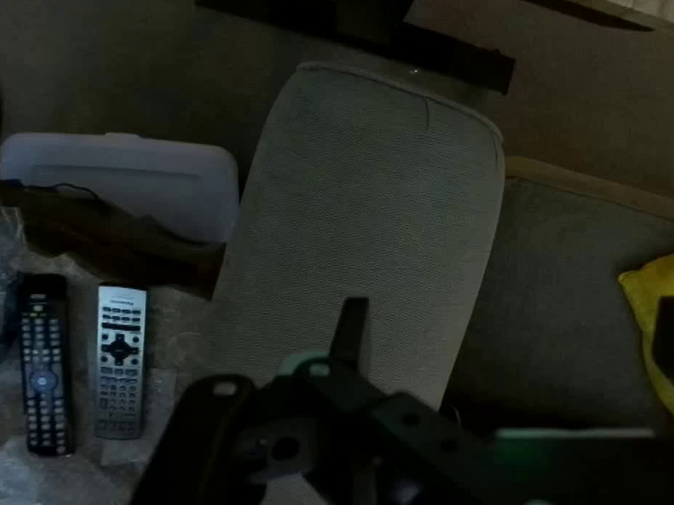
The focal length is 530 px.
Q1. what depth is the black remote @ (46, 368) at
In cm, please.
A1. I'd estimate 59.1 centimetres.

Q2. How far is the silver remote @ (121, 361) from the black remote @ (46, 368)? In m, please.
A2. approx 0.078 metres

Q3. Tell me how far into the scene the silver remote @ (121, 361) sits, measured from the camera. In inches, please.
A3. The depth is 23.8 inches.

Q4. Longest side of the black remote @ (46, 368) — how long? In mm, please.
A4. Around 209 millimetres long.

